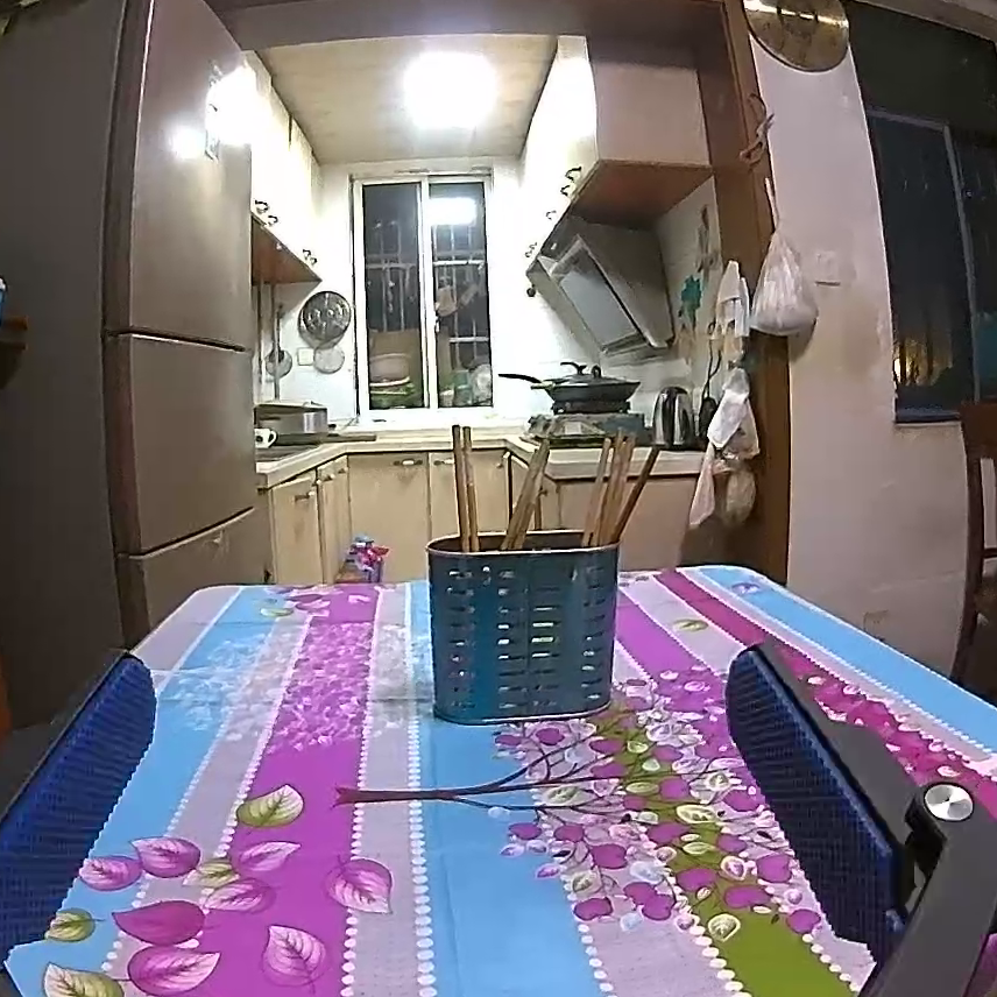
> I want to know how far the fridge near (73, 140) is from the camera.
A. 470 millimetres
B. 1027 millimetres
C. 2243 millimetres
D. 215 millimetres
B
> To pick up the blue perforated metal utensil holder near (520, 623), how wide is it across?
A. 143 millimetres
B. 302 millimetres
A
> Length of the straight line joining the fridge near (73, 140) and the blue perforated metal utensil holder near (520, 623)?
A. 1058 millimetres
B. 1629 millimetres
A
